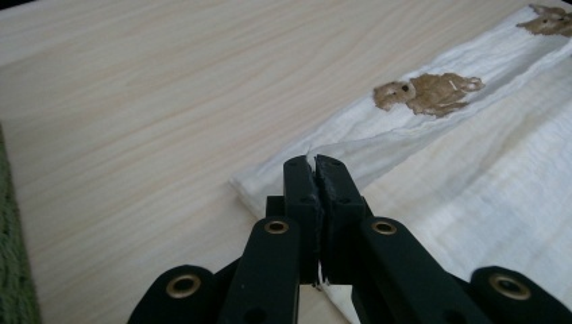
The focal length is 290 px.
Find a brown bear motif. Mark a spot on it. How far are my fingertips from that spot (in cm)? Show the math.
Where the fingertips would meet: pixel (311, 181), depth ≈ 11.4 cm
Brown bear motif: pixel (432, 93), depth ≈ 22.3 cm
Forward = object depth − fingertip depth = 22.3 − 11.4 = 10.9 cm
Right of the fingertips ≈ 10.2 cm
Down from the fingertips ≈ -6.0 cm
Distance = √(forward² + right² + down²) = √(10.9² + 10.2² + (-6.0)²) = 16.1 cm
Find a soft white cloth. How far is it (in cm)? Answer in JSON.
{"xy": [501, 204], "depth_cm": 17.5}
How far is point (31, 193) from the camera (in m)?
0.18
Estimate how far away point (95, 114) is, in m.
0.21
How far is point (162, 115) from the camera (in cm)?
21.4
